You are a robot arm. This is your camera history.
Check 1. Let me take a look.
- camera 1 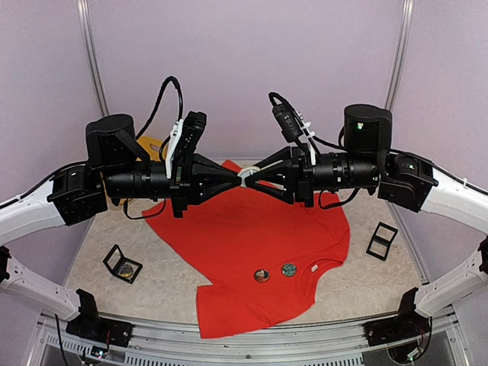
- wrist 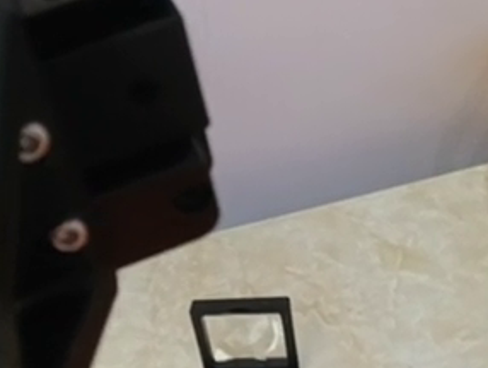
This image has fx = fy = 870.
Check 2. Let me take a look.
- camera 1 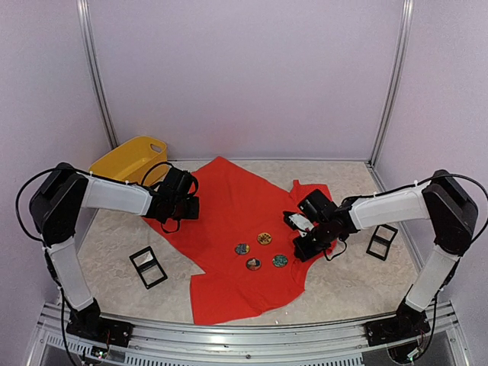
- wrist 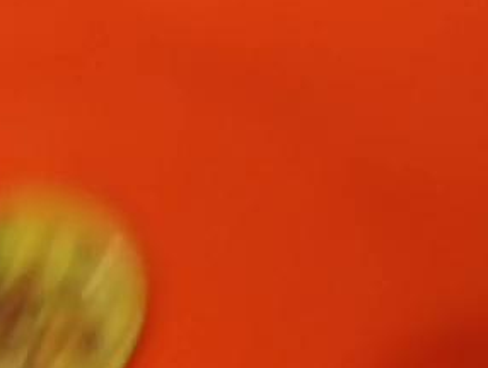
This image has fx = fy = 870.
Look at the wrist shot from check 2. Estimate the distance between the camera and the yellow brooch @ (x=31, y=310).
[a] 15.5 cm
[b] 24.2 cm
a

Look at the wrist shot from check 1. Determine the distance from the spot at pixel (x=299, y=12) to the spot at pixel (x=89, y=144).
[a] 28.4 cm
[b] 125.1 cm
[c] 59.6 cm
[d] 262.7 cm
c

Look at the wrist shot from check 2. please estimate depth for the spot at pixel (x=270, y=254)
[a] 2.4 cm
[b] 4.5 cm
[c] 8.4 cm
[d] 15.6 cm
d

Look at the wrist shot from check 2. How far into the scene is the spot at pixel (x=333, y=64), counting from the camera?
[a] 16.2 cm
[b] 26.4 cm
a

